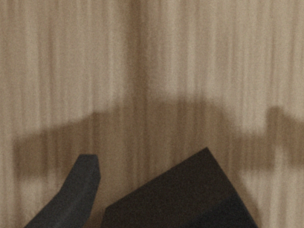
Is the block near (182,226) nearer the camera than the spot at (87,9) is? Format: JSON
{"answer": true}
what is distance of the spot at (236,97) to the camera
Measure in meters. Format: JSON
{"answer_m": 0.15}
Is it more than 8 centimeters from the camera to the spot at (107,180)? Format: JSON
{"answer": true}
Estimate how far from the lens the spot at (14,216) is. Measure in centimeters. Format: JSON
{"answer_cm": 16}
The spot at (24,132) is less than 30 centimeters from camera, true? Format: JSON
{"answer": true}
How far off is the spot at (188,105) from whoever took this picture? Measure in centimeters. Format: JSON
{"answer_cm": 15}
